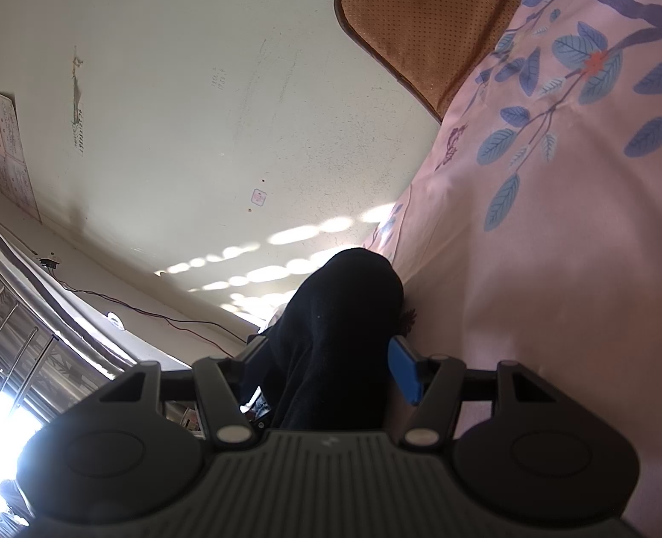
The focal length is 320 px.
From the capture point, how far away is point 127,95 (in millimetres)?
446

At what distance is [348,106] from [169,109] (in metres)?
0.32

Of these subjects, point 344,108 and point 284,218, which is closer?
point 344,108

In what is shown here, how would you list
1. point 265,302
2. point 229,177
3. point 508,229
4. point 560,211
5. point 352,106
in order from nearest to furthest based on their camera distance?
point 560,211 → point 508,229 → point 352,106 → point 229,177 → point 265,302

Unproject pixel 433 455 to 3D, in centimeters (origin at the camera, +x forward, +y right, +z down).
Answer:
(5.0, 1.9, 3.4)

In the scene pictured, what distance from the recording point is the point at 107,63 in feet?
1.32

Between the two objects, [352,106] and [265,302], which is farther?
[265,302]

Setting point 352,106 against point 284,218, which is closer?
point 352,106

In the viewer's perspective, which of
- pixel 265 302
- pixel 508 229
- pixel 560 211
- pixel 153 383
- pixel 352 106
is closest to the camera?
pixel 153 383

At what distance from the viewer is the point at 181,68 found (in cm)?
40.1

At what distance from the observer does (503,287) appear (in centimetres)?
13.3

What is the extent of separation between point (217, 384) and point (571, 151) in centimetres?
16.4

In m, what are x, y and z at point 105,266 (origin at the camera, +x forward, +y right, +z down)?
(0.818, -0.700, -0.007)

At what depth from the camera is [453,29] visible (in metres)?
0.27

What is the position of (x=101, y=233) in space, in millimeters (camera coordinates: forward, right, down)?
(750, -665, -102)

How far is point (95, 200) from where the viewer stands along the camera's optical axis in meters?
0.67

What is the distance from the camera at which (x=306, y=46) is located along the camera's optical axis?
344mm

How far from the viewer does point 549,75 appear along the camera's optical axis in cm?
13.8

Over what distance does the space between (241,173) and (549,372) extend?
528 millimetres

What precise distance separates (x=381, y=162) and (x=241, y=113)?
0.743 feet

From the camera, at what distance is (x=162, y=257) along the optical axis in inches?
29.60

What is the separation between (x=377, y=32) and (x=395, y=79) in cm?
6.6

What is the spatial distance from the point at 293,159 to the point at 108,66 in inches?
16.90
